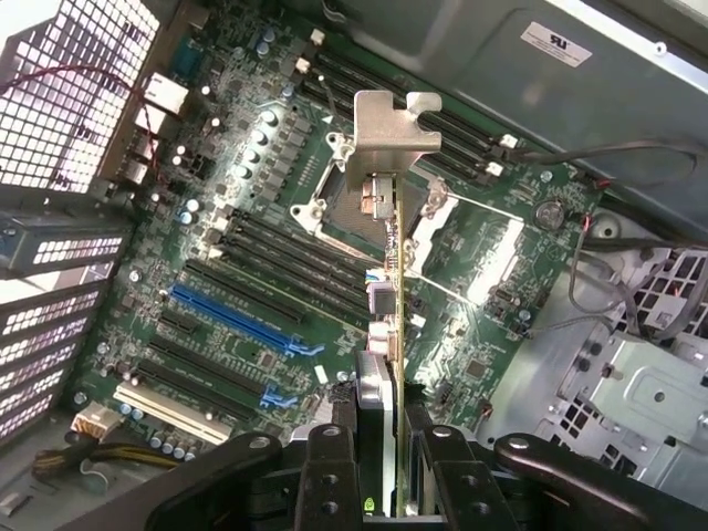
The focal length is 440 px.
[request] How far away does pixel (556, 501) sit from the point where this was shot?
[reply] Roughly 0.094 m.
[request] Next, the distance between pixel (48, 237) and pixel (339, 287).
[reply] Roughly 0.173 m.
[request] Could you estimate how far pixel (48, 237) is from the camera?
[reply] Roughly 0.214 m.
